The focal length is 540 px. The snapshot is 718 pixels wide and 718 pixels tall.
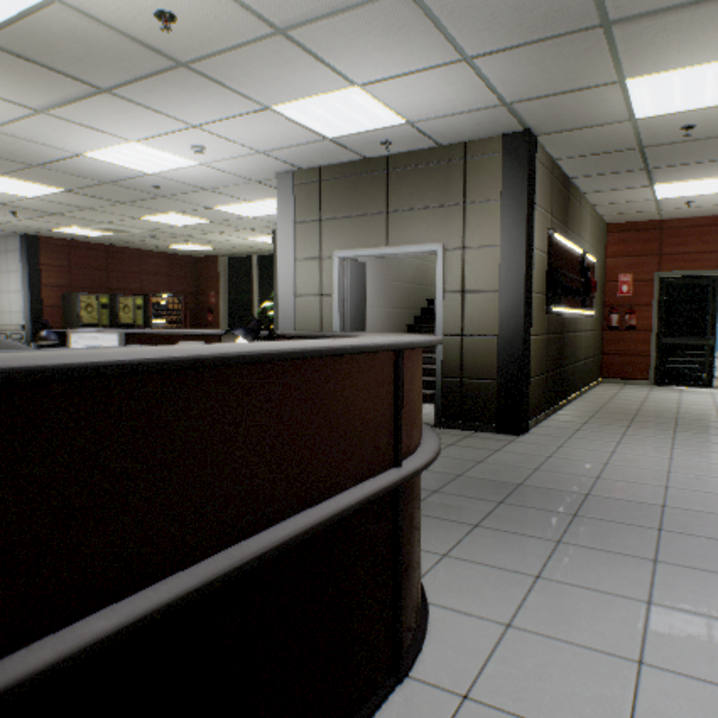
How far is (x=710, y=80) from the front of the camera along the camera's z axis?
4462 mm

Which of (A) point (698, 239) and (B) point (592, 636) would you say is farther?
(A) point (698, 239)

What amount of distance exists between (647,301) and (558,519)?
8.80 m

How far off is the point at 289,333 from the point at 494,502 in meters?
1.91

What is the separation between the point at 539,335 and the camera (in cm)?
655

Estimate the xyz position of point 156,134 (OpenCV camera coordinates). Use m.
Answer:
(-2.19, -2.43, 6.07)

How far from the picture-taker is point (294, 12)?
365 centimetres

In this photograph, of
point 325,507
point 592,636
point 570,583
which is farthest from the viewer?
point 570,583

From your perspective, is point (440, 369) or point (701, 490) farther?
point (440, 369)

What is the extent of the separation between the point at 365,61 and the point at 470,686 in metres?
4.26

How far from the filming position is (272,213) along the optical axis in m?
10.4

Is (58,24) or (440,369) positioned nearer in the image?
(58,24)

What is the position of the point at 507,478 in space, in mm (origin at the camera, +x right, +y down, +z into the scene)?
(1218, 980, 4307)

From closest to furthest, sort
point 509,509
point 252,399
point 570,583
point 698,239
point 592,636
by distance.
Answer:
point 252,399
point 592,636
point 570,583
point 509,509
point 698,239

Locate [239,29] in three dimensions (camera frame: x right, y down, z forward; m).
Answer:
(-0.82, -2.29, 3.88)

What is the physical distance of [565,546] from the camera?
298 centimetres

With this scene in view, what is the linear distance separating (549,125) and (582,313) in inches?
154

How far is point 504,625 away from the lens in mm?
2202

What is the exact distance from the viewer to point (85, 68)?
4.54 meters

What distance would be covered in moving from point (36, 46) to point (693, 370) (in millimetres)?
11330

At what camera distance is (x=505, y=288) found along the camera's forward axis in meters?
5.91

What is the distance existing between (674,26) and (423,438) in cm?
353

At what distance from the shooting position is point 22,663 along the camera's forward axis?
78 centimetres
